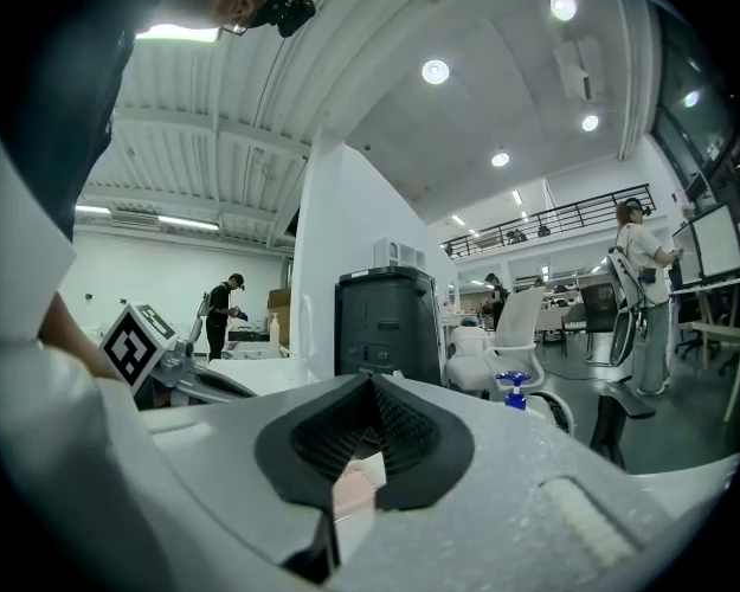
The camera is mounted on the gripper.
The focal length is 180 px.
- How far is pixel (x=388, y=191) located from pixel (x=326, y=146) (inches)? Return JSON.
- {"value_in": 77}
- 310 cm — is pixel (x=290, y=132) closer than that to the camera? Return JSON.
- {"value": true}
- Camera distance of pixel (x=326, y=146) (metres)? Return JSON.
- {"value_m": 1.19}
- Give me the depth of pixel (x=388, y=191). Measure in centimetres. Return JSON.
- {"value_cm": 289}
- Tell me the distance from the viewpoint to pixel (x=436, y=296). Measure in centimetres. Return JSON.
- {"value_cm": 117}
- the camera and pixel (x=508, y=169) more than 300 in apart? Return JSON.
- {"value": false}
